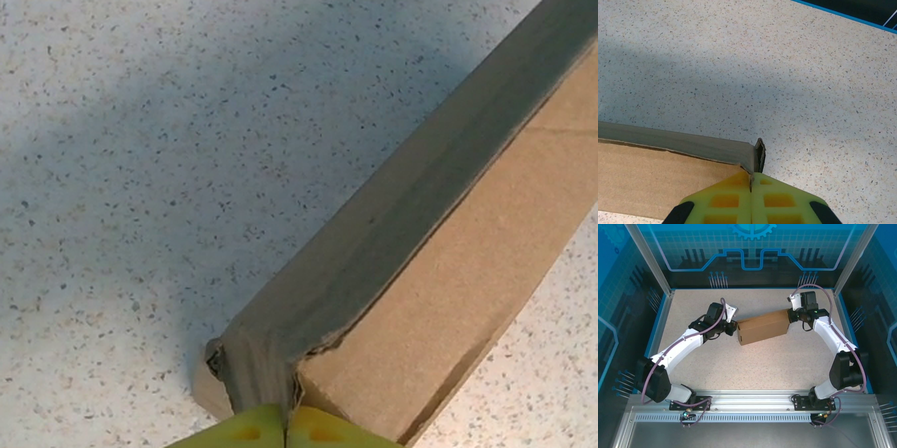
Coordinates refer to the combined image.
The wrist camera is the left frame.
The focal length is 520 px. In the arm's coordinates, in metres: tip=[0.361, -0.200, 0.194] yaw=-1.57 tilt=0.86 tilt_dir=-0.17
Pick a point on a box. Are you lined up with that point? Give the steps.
Box: pixel (491, 232)
Where the gripper would land if it went straight down: (218, 440)
Offset right in the picture ~ 0.055 m
Offset up in the picture ~ 0.049 m
Picture right, in the arm's axes = (cos(yaw), sin(yaw)) = (cos(-1.57), sin(-1.57)) = (0.001, -1.000)
Picture up, in the arm's axes = (-sin(yaw), cos(yaw)) = (1.000, 0.001)
Move = offset right * picture right + offset up * picture up = 0.055 * (0.001, -1.000) + 0.049 * (1.000, 0.001) = (0.049, -0.055) m
Target = tip + move = (0.361, -0.200) + (0.049, -0.055) = (0.410, -0.255) m
Length of the move = sqrt(0.049**2 + (-0.055)**2) = 0.074 m
Lined up (within 0.02 m)? 0.074 >= 0.02, so no
